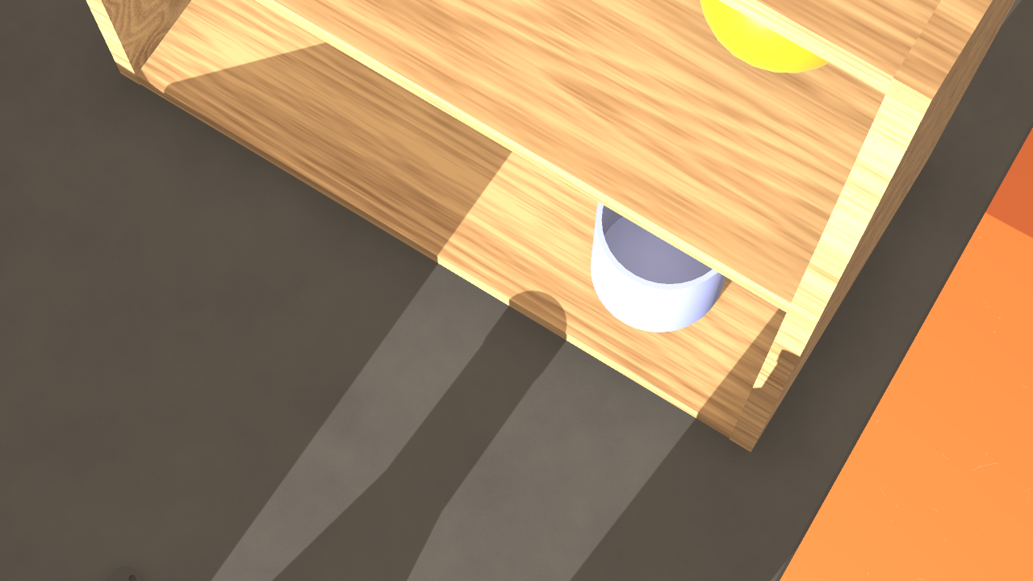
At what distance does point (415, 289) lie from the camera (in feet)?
3.715

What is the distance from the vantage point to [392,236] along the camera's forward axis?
114.1cm

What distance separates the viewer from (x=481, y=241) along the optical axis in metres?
1.126

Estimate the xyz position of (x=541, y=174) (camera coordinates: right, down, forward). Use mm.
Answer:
(14, -65, 1138)

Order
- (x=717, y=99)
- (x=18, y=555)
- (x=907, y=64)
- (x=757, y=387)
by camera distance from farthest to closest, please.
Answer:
(x=18, y=555), (x=757, y=387), (x=717, y=99), (x=907, y=64)

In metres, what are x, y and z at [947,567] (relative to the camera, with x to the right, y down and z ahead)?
(0.427, 0.275, 2.000)

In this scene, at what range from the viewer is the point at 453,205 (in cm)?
113.2

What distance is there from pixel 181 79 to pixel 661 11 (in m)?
0.362

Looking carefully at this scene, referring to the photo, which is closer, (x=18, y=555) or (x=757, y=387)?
(x=757, y=387)

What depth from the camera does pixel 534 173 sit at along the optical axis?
1138 mm

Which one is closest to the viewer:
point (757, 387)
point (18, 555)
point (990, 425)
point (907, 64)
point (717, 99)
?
point (907, 64)

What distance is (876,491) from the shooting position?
79.62 inches

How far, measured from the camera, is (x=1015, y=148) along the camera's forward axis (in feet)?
3.796

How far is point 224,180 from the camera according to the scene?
115.1 centimetres

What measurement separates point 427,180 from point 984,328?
1.081 meters

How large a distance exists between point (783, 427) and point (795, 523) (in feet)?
0.176

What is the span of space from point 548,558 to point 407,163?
236mm

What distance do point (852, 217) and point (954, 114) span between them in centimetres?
44.9

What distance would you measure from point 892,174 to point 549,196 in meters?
0.460

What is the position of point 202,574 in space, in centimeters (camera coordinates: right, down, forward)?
(-16.9, 15.3, 108.5)

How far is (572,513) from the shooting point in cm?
109.5

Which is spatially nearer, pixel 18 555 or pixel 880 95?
pixel 880 95

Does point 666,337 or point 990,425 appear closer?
point 666,337
